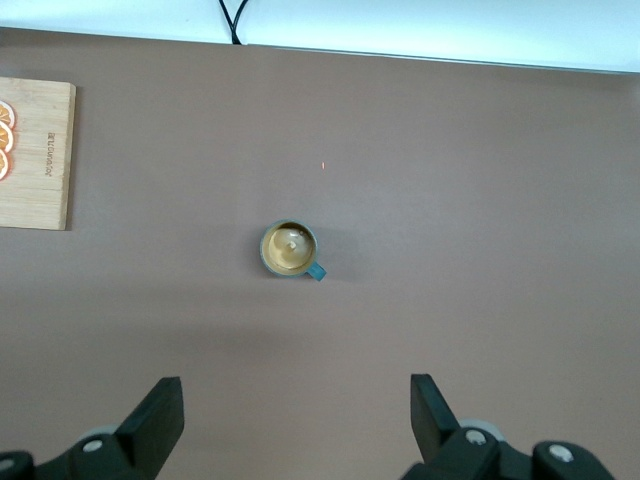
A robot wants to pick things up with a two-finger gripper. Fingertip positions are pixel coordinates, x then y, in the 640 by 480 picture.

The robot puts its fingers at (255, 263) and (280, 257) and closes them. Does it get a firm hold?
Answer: Yes

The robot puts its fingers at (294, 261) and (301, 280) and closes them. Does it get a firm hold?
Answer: Yes

